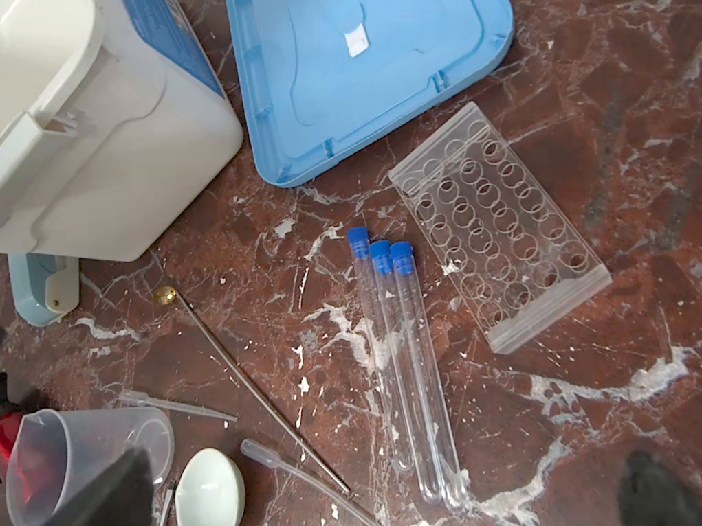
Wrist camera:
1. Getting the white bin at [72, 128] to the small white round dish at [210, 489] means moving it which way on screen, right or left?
right
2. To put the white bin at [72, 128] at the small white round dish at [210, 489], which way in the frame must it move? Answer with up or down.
down
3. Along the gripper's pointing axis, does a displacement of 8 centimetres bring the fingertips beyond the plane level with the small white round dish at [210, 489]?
no
